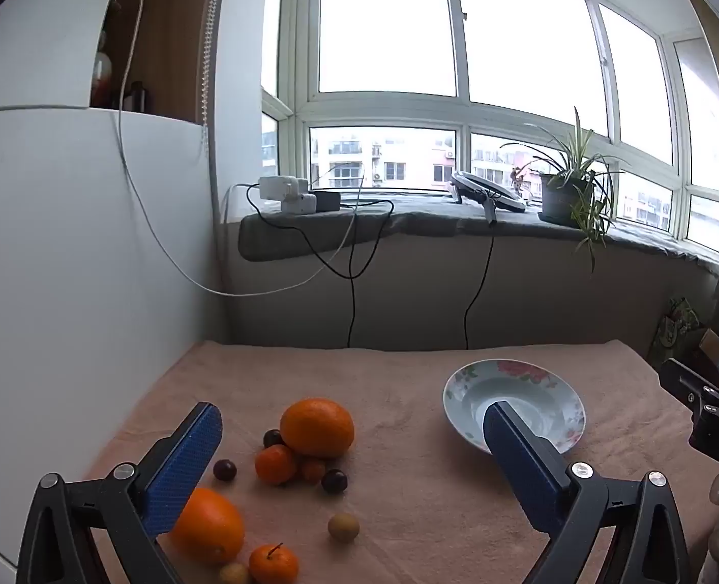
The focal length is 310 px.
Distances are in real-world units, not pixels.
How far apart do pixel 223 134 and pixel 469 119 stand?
3.383 feet

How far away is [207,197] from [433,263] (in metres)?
0.445

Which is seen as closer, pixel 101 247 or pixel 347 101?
pixel 101 247

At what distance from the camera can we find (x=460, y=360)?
450mm

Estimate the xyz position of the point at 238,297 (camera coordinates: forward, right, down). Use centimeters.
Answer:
(61.5, -25.1, 0.9)

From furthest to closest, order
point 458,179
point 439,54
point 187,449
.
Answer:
point 439,54 > point 458,179 > point 187,449

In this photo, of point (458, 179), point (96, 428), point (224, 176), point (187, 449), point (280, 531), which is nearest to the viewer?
point (187, 449)

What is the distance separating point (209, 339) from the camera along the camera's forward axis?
0.542 metres

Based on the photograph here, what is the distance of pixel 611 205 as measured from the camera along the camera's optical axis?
0.516 m

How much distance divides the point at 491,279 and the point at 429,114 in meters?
0.906

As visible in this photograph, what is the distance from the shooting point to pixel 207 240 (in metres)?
0.535

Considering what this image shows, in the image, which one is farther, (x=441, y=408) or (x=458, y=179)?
(x=458, y=179)

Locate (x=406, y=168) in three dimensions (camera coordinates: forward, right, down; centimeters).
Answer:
(127.0, 20.3, -53.5)

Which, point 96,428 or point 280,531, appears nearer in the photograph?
point 280,531

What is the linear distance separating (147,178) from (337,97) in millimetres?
1027

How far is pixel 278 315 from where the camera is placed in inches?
24.29

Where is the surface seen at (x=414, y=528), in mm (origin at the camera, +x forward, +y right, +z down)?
(202, 47, 194)

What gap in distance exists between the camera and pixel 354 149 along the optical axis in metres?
1.243

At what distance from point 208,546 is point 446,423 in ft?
0.902

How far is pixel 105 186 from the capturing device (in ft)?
0.849

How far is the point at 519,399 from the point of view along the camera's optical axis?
0.346 m

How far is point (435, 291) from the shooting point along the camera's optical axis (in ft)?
1.916

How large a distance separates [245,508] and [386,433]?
168 millimetres
